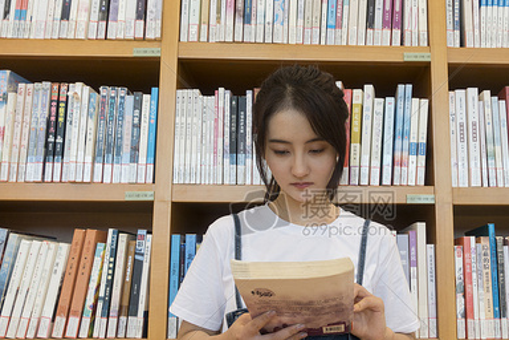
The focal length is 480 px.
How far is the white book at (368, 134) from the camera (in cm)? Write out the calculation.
Opposite edges: (369, 84), (364, 185)
Actual span ≈ 29.2 cm
Apparent span = √((369 − 364)² + (185 − 84)²) = 101 px
Depth = focal length × actual span / apparent span = 480 × 29.2 / 101 = 138.8 cm
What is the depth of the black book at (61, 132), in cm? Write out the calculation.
Opposite edges: (64, 82), (56, 182)
Actual span ≈ 28.9 cm
Apparent span = √((64 − 56)² + (182 − 82)²) = 100 px
Depth = focal length × actual span / apparent span = 480 × 28.9 / 100 = 138.7 cm
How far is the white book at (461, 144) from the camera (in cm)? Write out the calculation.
Opposite edges: (460, 89), (463, 187)
Actual span ≈ 28.5 cm
Apparent span = √((463 − 460)² + (187 − 89)²) = 98 px
Depth = focal length × actual span / apparent span = 480 × 28.5 / 98 = 139.6 cm
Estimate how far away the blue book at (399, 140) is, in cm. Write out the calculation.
Opposite edges: (400, 84), (396, 185)
Actual span ≈ 29.5 cm
Apparent span = √((400 − 396)² + (185 − 84)²) = 101 px
Depth = focal length × actual span / apparent span = 480 × 29.5 / 101 = 140.2 cm
